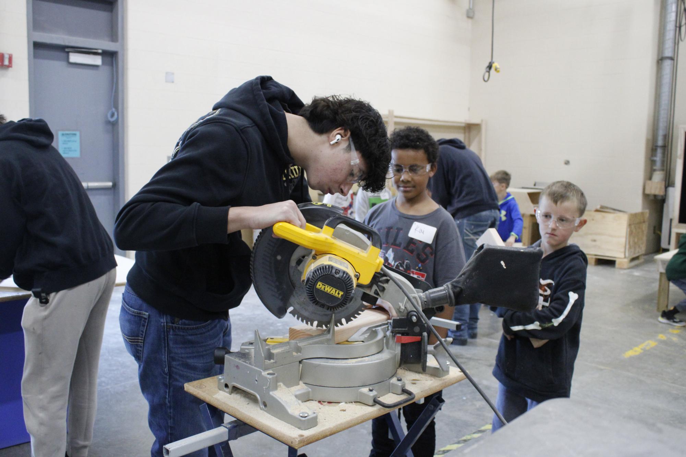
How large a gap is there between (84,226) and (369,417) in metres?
1.22

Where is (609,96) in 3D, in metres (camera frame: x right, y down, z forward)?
(3.38, -1.67, 7.06)

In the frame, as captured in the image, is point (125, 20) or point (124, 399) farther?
point (125, 20)

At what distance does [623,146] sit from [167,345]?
7015mm

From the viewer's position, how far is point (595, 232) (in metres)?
6.56

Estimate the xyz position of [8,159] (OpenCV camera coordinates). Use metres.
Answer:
(-1.01, -0.21, 1.68)

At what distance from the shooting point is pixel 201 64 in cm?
523

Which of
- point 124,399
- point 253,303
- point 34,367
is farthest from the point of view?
point 253,303

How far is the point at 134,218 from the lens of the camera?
110cm

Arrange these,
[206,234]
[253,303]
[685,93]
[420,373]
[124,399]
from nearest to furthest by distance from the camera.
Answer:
[206,234] → [420,373] → [124,399] → [253,303] → [685,93]

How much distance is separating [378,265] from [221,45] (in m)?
4.75

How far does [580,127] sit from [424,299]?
6.93 m

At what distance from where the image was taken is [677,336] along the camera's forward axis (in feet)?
12.9

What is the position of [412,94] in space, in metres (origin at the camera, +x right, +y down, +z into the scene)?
(0.93, -1.80, 7.46)

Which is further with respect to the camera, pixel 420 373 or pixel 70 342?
pixel 70 342

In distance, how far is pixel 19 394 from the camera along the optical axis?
2324mm

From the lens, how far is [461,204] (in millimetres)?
3619

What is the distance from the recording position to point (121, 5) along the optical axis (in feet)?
15.3

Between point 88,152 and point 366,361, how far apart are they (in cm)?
428

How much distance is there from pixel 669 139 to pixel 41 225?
7156 mm

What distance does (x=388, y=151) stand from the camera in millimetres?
1356

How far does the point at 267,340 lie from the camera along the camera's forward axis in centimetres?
123

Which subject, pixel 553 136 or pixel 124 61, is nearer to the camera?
pixel 124 61
